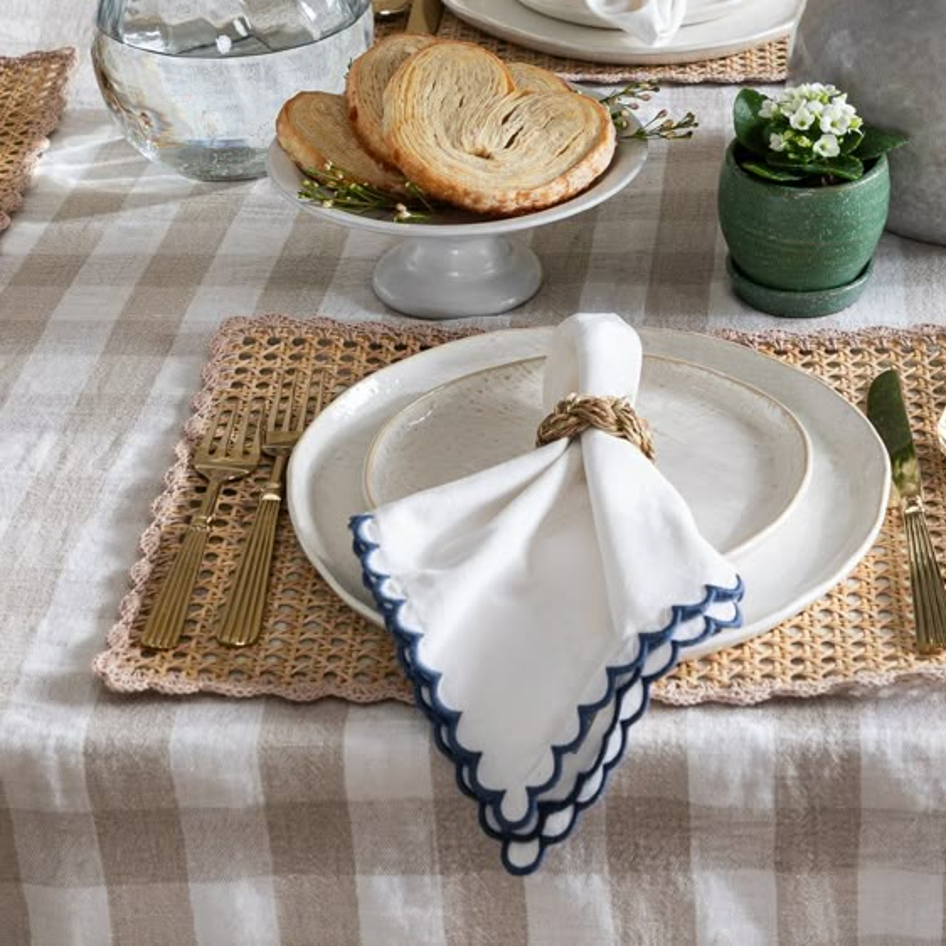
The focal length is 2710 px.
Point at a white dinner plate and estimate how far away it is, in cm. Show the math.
Position in the image: (763, 569)
Edge pixels: (298, 448), (889, 488)
Size in the image = sqrt((889 - 298)^2 + (488 - 448)^2) = 592 px
Physical size: about 30.6 cm
Distance from the camera = focal length * physical size / size in the image = 2710 * 30.6 / 592 = 140.1 cm
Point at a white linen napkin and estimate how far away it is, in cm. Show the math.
Position in the image: (544, 603)
Edge pixels: (504, 860), (605, 315)
Size in the image = sqrt((605 - 504)^2 + (860 - 315)^2) = 554 px
Physical size: about 25.8 cm
Distance from the camera = focal length * physical size / size in the image = 2710 * 25.8 / 554 = 126.2 cm
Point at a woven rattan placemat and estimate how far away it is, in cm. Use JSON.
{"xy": [734, 674], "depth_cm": 128.7}
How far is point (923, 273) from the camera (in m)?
1.64
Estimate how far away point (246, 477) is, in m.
1.43
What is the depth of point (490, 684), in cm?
123.8
